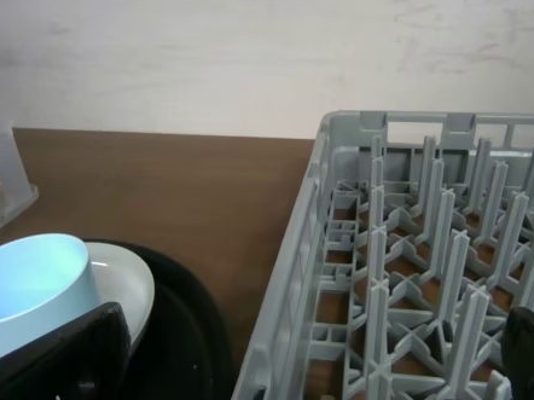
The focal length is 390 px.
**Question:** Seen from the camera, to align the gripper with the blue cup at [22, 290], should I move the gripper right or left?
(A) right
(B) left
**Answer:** (B)

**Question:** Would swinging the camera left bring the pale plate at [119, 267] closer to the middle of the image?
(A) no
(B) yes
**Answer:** (B)

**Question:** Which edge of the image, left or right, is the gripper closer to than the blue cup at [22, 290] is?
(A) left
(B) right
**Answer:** (B)

